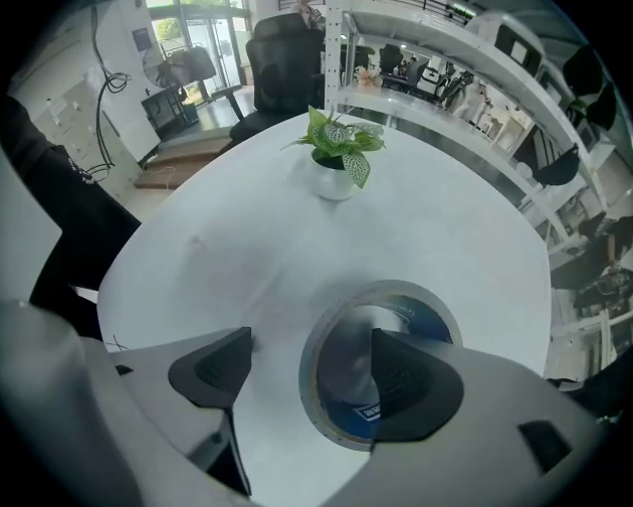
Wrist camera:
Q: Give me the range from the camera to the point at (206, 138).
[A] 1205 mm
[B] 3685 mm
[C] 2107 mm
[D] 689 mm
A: A
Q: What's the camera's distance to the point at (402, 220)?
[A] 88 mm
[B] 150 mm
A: B
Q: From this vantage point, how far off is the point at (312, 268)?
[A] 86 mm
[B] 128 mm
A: B
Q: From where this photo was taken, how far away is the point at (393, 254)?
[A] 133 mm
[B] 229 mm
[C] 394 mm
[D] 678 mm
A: A
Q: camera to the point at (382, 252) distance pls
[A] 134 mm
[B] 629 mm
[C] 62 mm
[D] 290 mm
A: A
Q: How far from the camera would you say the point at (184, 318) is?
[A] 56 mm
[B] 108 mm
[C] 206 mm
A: B
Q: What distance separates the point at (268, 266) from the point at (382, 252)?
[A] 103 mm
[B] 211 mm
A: A
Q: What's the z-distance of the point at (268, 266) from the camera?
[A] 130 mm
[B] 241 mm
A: A
